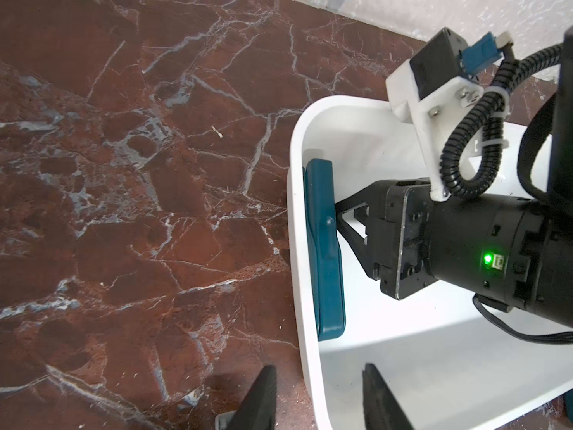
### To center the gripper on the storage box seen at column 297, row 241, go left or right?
left

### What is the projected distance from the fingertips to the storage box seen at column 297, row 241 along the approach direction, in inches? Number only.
3.3

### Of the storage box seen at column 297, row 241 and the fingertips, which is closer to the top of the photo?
the storage box seen at column 297, row 241

